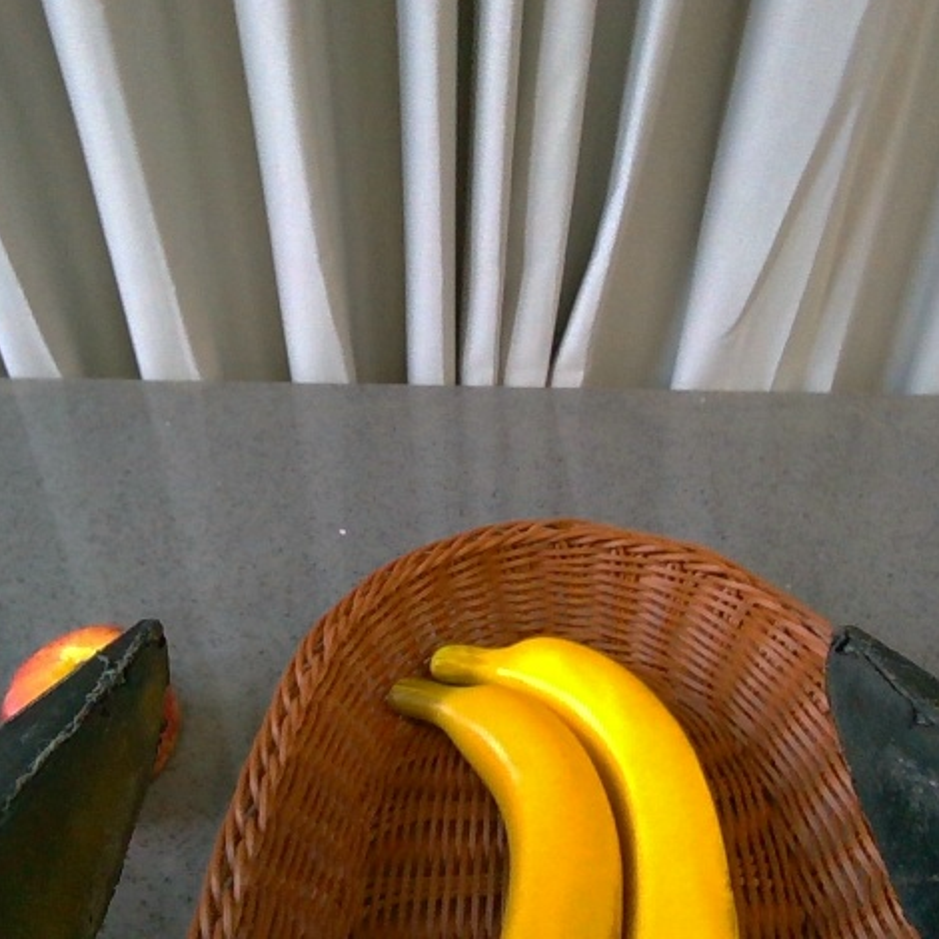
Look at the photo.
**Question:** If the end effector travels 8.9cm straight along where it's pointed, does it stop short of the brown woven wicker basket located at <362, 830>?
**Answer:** Yes.

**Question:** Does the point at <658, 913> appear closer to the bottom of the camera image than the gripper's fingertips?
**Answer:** Yes.

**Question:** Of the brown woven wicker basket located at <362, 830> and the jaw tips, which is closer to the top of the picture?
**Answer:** The jaw tips.

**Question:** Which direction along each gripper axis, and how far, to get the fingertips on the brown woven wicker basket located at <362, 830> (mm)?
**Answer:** 36 to the left, then 208 down, then 122 forward

